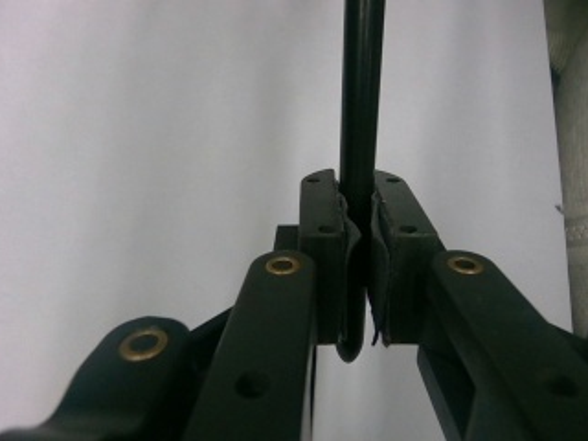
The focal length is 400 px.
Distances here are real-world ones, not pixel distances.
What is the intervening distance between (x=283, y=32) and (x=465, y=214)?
11.0 cm

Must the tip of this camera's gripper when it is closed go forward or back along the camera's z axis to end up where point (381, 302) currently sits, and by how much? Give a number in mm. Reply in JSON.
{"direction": "back", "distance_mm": 26}

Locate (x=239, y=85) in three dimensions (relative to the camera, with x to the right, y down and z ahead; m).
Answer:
(-0.022, -0.056, 0.168)

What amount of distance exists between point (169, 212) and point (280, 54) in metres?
0.082

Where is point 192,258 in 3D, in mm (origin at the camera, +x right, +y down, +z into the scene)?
(-36, 14, 147)

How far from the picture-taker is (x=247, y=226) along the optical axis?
149 mm

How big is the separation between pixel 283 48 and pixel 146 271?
0.353 ft

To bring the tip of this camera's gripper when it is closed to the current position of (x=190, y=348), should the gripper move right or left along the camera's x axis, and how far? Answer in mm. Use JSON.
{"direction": "left", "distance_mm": 33}

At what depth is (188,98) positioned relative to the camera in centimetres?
16.7

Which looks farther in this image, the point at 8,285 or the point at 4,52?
the point at 4,52

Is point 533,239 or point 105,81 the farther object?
point 105,81

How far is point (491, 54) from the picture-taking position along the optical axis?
17.0 centimetres

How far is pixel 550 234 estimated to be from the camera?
0.475 feet

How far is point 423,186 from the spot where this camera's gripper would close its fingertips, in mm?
55

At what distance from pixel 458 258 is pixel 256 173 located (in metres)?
0.097

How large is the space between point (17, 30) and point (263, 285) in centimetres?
18.3

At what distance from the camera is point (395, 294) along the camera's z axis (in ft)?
0.263

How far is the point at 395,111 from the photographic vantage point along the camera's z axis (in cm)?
16.2

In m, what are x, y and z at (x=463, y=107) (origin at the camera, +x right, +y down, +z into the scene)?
(0.071, -0.047, 0.162)

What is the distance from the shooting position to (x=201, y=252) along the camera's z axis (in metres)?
0.147

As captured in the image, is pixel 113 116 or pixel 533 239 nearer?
pixel 533 239

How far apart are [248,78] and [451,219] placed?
0.101m

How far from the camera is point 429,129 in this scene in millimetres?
159

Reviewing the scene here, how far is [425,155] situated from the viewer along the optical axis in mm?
156

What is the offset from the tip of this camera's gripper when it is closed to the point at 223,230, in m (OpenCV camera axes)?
(-0.043, 0.002, 0.039)
